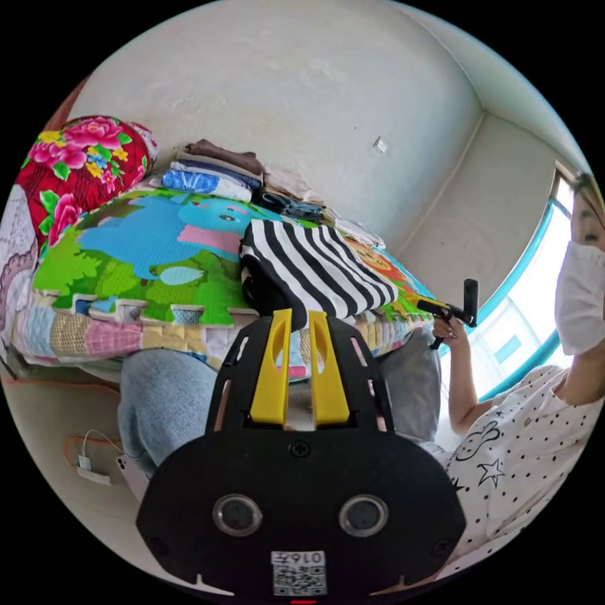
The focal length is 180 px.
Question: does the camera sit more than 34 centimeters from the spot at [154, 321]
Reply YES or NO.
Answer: NO

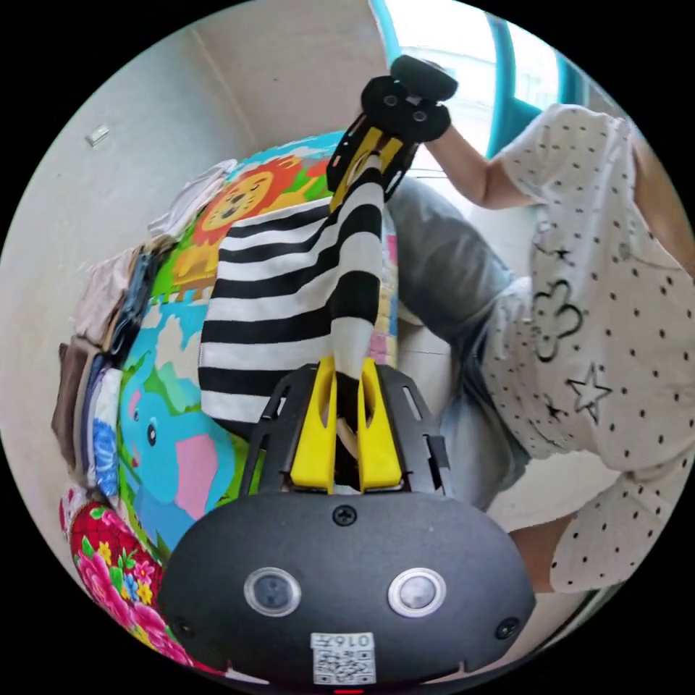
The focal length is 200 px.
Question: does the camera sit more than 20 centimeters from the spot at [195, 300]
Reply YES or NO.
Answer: YES

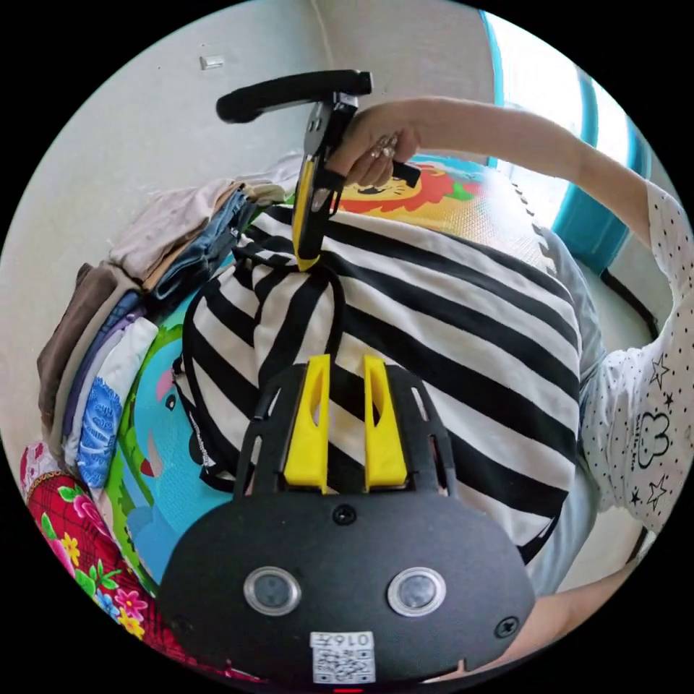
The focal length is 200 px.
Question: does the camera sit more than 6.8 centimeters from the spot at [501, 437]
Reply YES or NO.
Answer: YES

